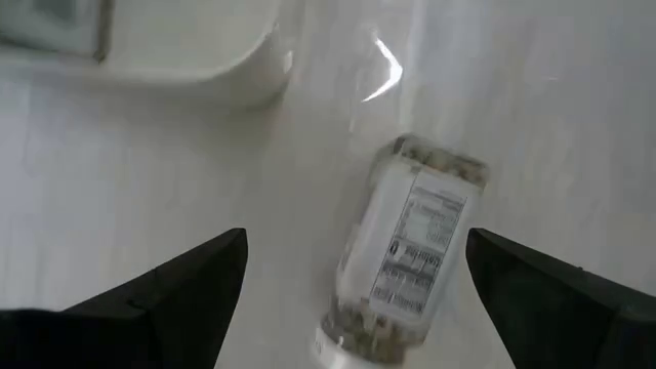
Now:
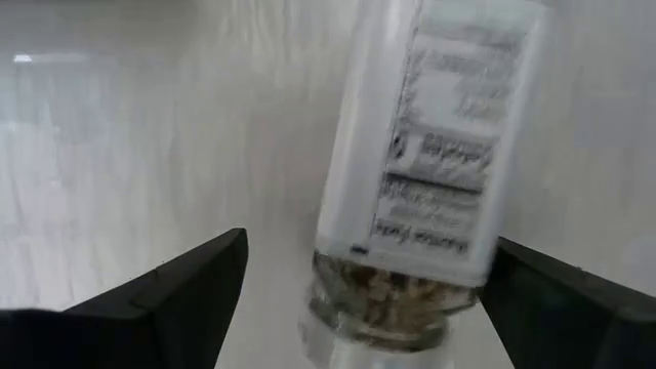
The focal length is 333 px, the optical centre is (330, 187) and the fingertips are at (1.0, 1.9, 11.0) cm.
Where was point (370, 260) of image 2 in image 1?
[369, 307]
